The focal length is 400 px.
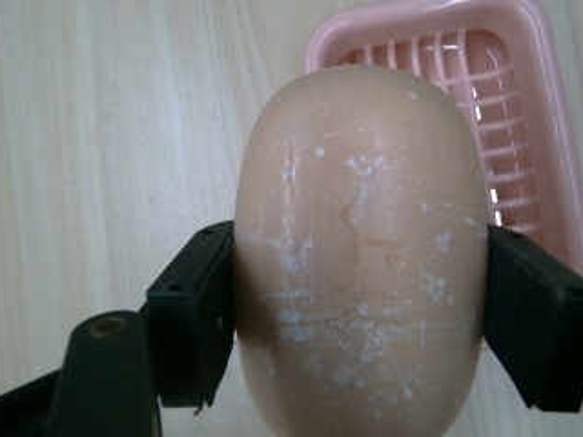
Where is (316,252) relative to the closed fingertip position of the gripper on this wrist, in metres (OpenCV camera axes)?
(-0.011, 0.000, -0.039)

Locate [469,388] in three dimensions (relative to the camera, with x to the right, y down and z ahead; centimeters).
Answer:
(3.7, 3.6, 8.0)

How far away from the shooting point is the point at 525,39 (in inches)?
5.06

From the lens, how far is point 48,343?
0.594ft

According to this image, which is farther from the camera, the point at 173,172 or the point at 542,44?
the point at 173,172

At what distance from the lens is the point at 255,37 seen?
0.176m

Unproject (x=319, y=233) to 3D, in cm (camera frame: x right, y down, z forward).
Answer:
(0.5, 0.3, 7.3)

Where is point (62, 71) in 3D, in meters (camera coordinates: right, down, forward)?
(-0.105, -0.068, 0.188)

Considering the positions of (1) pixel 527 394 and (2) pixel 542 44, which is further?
(2) pixel 542 44

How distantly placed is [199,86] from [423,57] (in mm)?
96

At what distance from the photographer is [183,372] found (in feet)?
0.228

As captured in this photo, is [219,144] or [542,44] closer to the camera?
[542,44]

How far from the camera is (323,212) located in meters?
0.073

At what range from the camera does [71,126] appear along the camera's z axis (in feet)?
0.611

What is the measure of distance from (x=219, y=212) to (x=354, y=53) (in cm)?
8.4

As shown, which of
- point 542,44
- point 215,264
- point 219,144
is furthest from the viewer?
point 219,144

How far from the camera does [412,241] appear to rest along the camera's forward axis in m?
0.072

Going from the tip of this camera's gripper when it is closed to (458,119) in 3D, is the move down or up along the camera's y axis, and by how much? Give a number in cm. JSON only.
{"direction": "up", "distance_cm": 2.7}

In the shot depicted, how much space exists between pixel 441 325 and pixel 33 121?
198 millimetres

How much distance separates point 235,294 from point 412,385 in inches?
1.55

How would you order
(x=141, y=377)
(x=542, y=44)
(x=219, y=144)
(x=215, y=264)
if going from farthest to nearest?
1. (x=219, y=144)
2. (x=542, y=44)
3. (x=215, y=264)
4. (x=141, y=377)

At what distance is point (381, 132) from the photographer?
7.3cm

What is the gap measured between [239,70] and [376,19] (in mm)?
67

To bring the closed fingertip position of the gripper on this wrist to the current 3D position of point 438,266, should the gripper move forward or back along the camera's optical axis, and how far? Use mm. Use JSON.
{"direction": "back", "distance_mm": 39}

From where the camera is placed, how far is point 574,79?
0.507ft

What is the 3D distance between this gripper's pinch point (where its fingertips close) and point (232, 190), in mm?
77

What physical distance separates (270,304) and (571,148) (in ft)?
0.374
